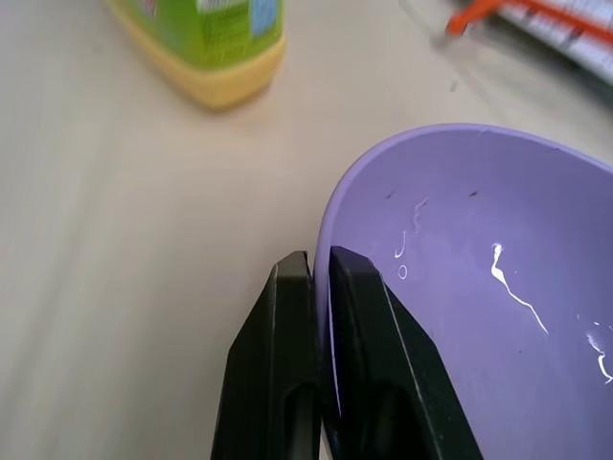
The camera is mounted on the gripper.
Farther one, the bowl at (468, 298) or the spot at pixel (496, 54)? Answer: the spot at pixel (496, 54)
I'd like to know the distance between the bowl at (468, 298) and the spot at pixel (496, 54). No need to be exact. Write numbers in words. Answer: nine inches
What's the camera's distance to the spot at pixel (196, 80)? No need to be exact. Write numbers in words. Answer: eight inches
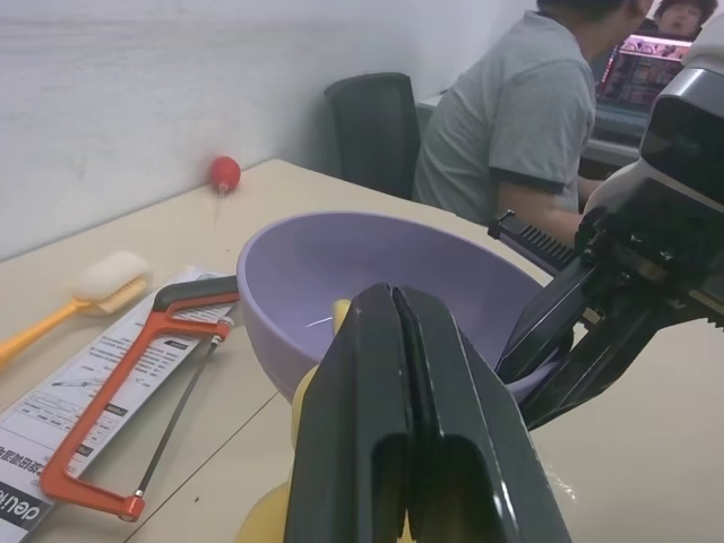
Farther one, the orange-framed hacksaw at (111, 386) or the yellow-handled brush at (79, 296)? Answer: the yellow-handled brush
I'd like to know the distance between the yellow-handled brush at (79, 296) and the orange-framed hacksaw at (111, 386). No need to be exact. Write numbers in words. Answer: five inches
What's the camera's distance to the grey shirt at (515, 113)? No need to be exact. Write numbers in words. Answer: thirty-two inches
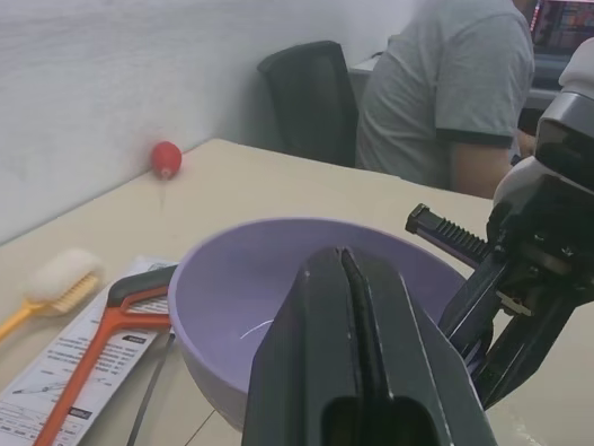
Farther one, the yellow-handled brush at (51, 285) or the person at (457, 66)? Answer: the person
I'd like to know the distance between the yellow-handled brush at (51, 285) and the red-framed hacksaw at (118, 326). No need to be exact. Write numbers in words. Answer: four inches
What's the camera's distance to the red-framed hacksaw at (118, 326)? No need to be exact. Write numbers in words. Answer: sixteen inches
